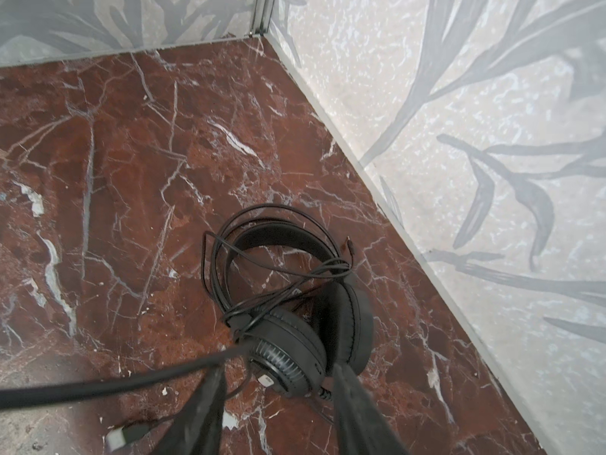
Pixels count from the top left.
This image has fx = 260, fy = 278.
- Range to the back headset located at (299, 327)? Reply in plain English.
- Its depth is about 9.8 inches.
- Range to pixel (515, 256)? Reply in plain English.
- Its depth is about 15.6 inches.
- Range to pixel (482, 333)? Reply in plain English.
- Its depth is about 18.1 inches.
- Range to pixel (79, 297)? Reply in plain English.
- Its depth is about 10.5 inches.
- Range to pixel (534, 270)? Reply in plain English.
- Its depth is about 15.1 inches.
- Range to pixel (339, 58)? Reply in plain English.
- Its depth is about 19.3 inches.
